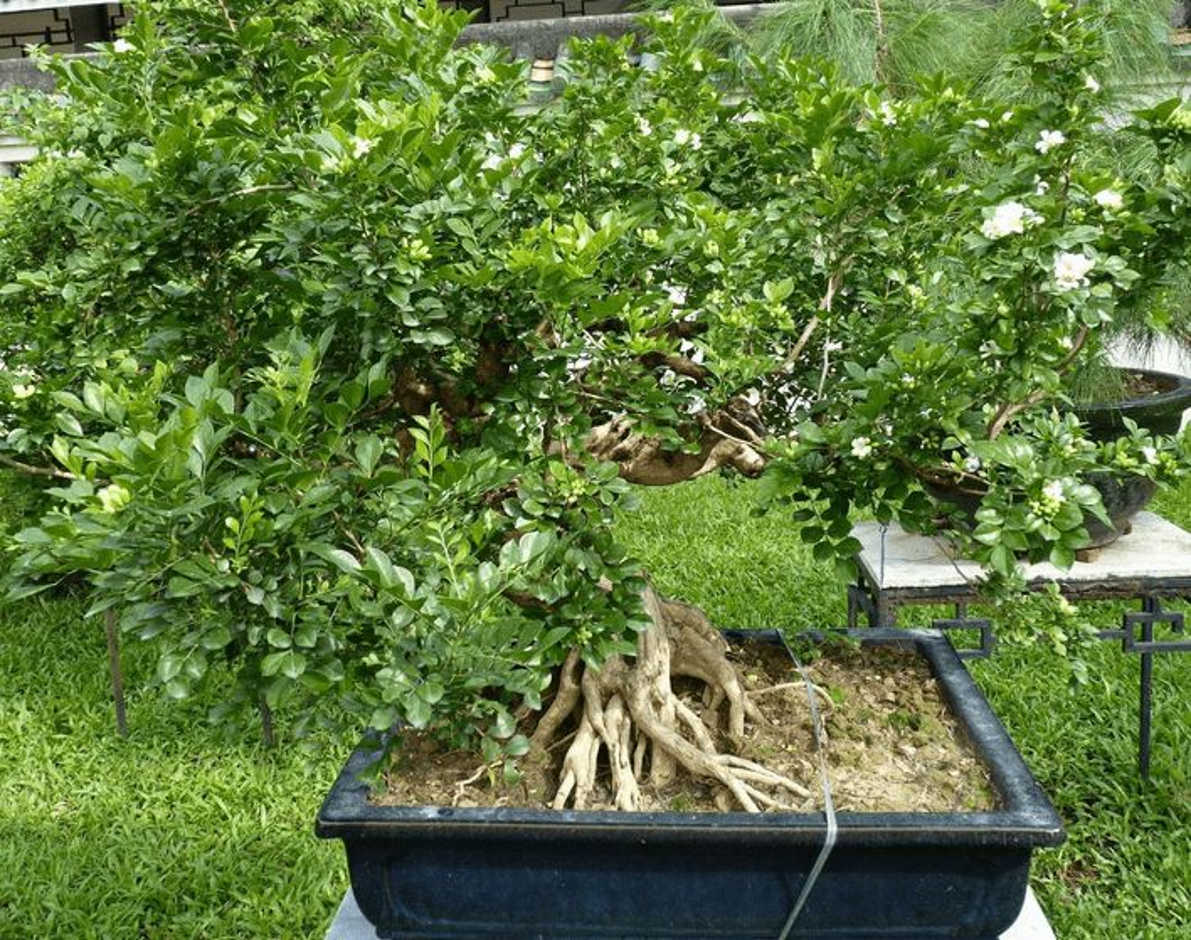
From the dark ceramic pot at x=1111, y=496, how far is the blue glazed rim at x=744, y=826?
103cm

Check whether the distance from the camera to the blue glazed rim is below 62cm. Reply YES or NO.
NO

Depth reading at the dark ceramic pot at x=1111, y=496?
226cm

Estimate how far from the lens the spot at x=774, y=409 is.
173cm

